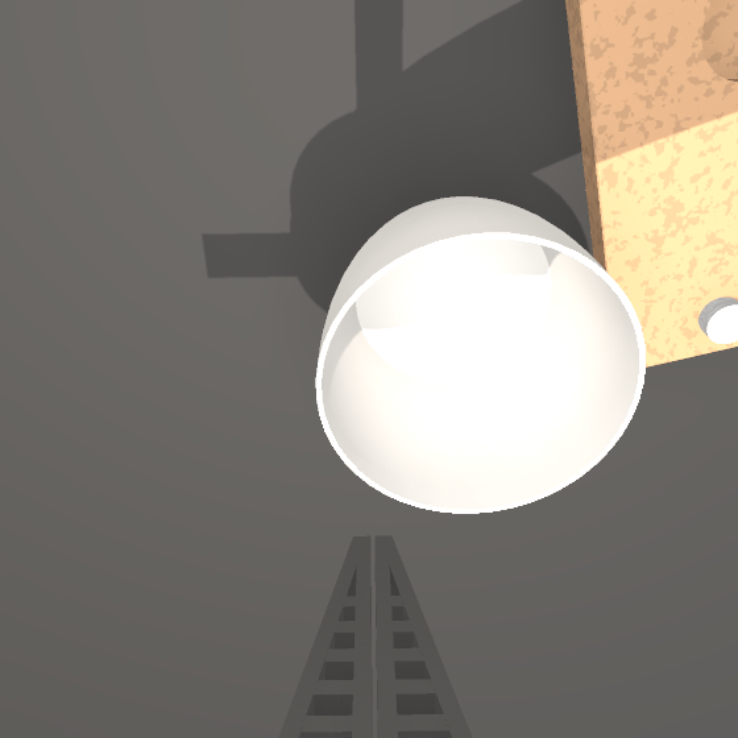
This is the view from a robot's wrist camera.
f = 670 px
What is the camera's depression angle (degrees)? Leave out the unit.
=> 60
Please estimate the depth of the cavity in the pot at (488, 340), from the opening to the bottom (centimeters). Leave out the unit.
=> 6.9
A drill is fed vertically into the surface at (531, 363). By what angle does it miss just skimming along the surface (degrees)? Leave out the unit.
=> 17
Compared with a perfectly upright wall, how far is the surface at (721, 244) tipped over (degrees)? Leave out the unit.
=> 90
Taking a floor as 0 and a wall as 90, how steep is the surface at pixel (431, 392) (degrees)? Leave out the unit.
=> 73
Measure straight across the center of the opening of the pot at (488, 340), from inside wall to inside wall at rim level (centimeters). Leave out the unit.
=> 9.8
